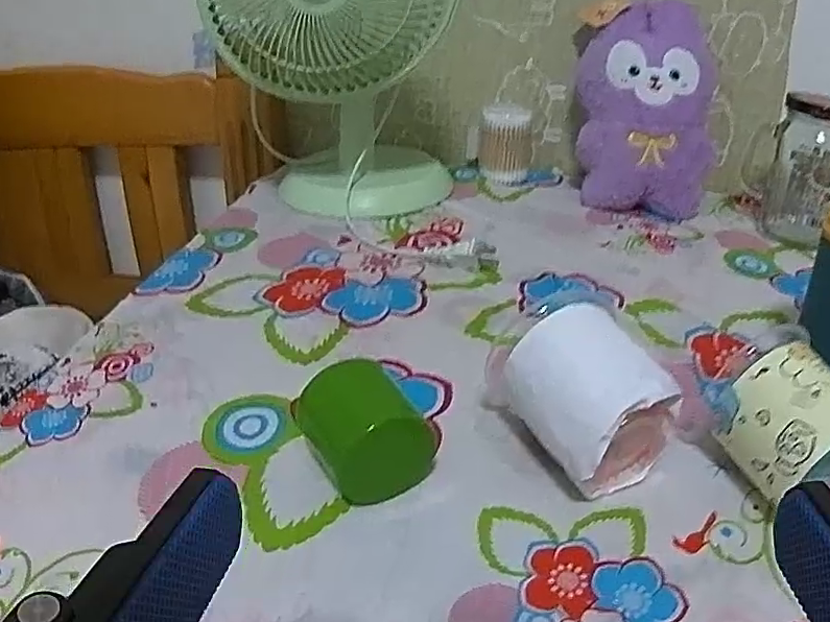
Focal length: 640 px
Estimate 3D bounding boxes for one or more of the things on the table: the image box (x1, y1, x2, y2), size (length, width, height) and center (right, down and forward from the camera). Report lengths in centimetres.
green cup: [293, 359, 436, 505]; [5.0, 4.5, 4.8]; [-2.4, 5.9, 29.0] cm

